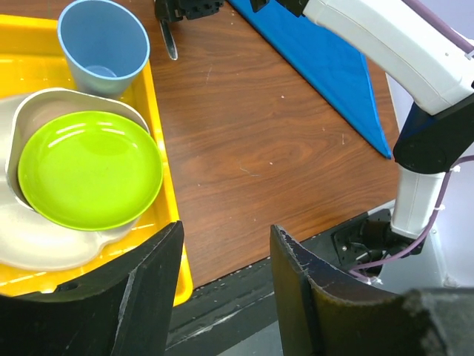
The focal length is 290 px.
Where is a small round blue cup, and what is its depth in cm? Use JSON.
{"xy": [104, 41], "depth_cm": 36.5}
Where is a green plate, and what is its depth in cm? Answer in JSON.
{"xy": [91, 165], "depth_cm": 34.1}
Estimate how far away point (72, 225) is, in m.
0.300
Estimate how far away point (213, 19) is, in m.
0.516
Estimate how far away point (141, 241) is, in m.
0.412
